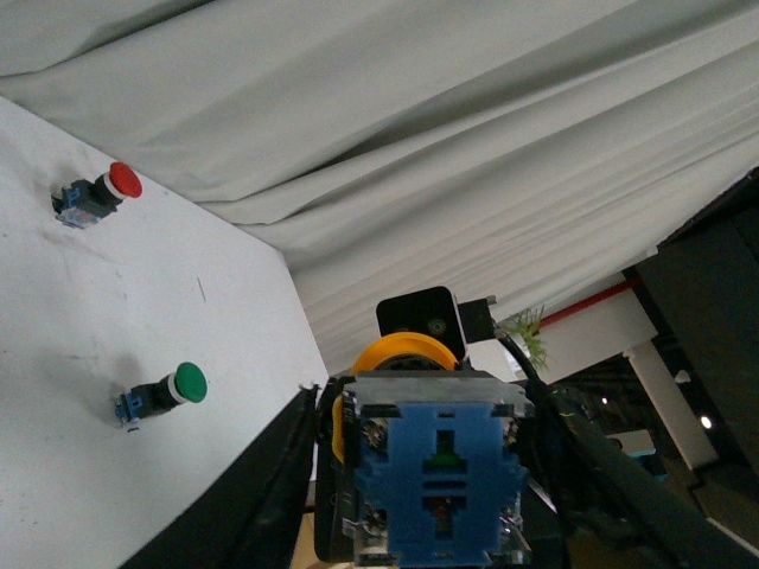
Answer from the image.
How do I reposition the tool tip sideways and up or down so it's aimed at the blue block seen at [439, 474]? A rough figure will do.
Answer:
right 2 millimeters, down 5 millimeters
Tell me the distance from the viewpoint to the blue block seen at [439, 474]. A rough figure will do.
Answer:
about 89 millimeters
